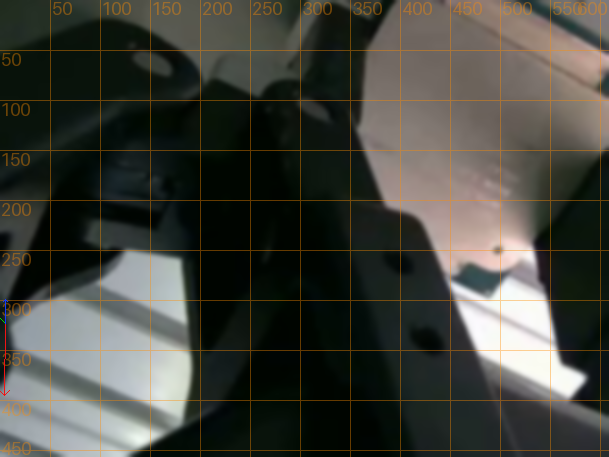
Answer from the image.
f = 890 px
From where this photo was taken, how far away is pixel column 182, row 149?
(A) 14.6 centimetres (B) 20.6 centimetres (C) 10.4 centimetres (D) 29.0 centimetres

C

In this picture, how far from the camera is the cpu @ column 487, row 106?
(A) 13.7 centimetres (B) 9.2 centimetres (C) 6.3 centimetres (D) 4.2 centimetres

A

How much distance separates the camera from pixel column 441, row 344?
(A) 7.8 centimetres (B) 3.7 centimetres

A

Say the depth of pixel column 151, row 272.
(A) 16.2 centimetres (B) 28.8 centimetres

B

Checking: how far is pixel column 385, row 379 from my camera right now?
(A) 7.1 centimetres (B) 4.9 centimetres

A

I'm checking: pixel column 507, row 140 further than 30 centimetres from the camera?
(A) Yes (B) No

B

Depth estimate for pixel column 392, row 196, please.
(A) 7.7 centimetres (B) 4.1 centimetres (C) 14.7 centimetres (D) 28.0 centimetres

C

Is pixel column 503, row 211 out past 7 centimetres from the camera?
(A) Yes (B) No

A

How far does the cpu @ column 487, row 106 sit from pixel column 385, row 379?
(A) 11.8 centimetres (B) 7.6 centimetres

B

